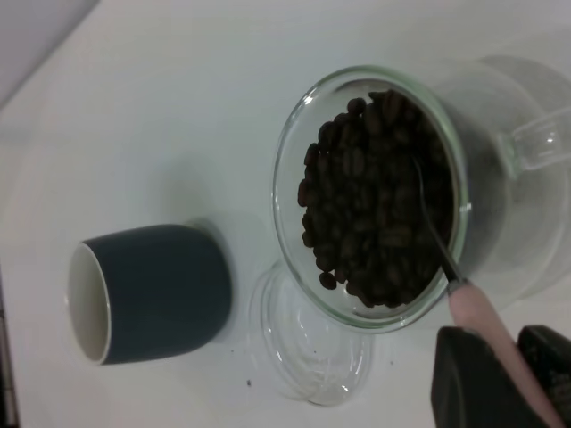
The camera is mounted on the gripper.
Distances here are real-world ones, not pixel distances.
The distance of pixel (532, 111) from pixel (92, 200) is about 46 cm.
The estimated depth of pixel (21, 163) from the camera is 75 cm.
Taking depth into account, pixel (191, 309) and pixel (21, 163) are 51 cm apart.
